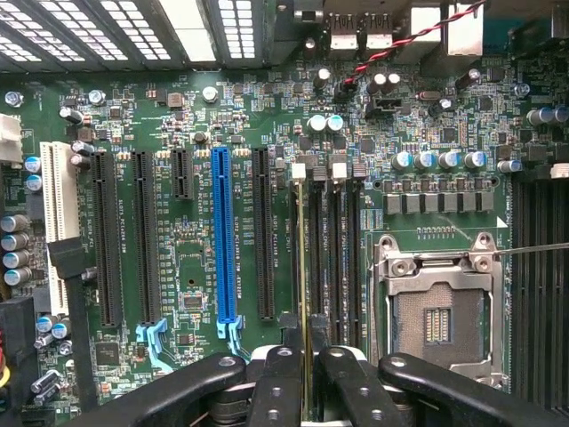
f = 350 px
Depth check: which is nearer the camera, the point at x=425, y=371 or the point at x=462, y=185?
the point at x=425, y=371
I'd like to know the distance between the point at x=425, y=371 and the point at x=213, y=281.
12.2 cm
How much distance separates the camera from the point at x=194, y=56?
17.0 cm
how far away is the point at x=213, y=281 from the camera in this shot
19.0 cm
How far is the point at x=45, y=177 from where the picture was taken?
16.8 cm
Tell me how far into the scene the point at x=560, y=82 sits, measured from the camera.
19.4 cm
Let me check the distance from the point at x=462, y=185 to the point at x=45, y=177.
21.6 cm
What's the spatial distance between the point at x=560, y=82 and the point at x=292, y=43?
15.2 cm
